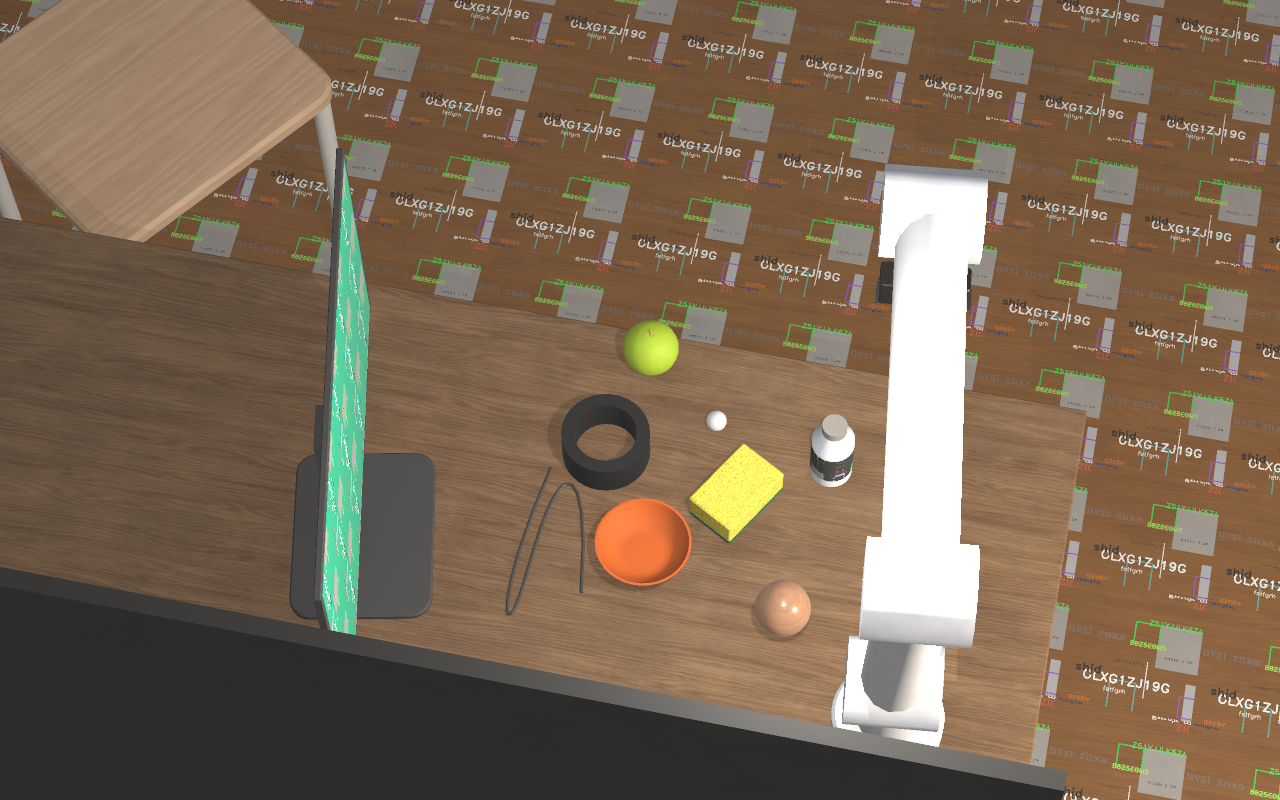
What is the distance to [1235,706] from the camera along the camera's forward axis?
4465 mm

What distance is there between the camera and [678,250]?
4.864m

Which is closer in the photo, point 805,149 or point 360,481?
point 360,481

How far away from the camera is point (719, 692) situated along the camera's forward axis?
349.7 centimetres

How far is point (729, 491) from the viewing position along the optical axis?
140.95 inches

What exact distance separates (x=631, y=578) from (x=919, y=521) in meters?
0.725

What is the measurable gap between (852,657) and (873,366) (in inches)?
57.89

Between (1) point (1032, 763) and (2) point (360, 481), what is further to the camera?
(1) point (1032, 763)

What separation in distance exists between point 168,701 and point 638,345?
822 millimetres

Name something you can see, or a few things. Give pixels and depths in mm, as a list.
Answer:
- monitor [356, 484]: 3472 mm
- sponge [736, 493]: 3579 mm

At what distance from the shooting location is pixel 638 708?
2.873 meters

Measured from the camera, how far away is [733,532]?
11.721ft

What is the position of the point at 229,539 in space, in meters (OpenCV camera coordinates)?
(-0.496, 0.168, 3.600)

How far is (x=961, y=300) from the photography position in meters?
3.079

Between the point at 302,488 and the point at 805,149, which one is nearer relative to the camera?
the point at 302,488

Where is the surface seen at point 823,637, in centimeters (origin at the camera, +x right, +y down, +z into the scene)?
(21.7, 28.1, 353.0)

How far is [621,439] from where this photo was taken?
12.012 ft

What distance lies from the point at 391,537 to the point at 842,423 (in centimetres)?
55.9
